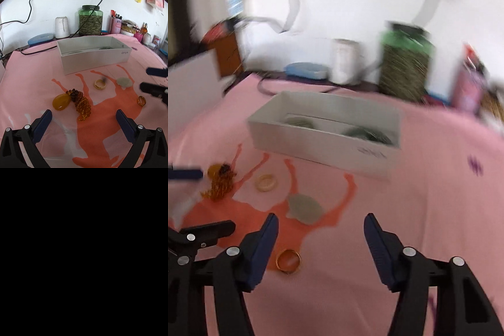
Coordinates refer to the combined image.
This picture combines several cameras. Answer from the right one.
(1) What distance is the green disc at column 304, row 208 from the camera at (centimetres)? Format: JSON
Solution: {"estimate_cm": 16.8}
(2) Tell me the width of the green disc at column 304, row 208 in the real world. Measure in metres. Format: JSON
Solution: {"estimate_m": 0.037}
